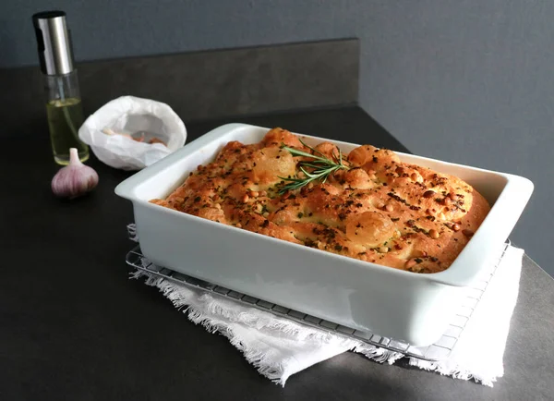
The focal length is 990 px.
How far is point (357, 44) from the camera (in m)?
1.23
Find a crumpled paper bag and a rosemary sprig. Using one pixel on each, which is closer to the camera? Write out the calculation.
Crumpled paper bag: at (129, 125), depth: about 111.7 cm
Rosemary sprig: at (314, 164), depth: about 91.8 cm
Compare the depths: 91.8 < 111.7
Closer: rosemary sprig
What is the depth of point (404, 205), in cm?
84.5
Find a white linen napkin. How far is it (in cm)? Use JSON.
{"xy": [317, 344], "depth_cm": 78.1}
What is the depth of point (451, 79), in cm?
130.6
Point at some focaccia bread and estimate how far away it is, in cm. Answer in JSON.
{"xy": [336, 206], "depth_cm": 83.4}
